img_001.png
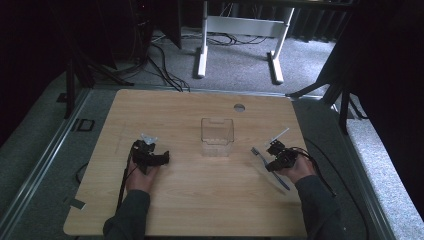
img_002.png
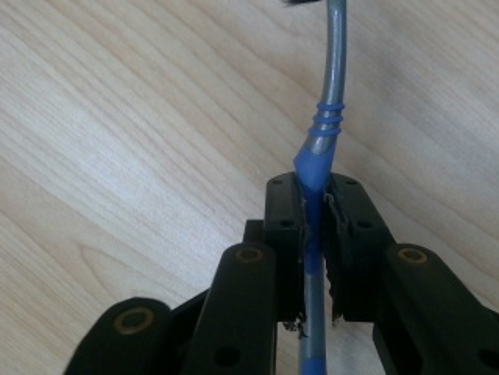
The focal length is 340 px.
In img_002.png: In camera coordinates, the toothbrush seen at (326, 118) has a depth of 4 in.
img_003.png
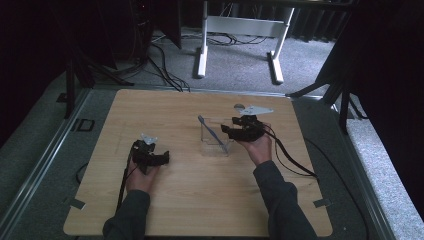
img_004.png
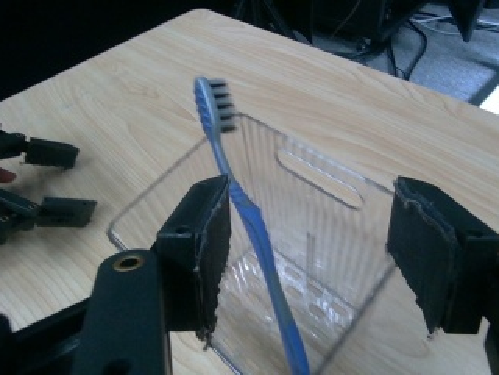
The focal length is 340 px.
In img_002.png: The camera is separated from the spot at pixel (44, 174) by 6 in.
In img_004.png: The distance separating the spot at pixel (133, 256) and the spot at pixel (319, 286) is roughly 7 in.
